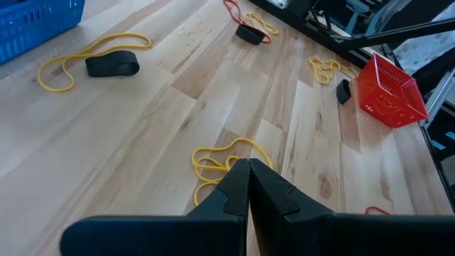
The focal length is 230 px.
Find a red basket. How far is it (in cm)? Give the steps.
Location: (391, 97)
Opposite edges: (359, 74), (424, 118)
Size in pixels = sqrt((424 - 359)^2 + (118 - 74)^2) = 78 px
True size: about 15.4 cm
Distance = focal length * true size / size in pixels = 230 * 15.4 / 78 = 45.4 cm
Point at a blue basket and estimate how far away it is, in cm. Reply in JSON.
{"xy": [35, 20], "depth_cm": 22.3}
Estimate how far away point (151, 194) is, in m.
0.206
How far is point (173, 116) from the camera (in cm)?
26.4
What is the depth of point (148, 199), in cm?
20.2
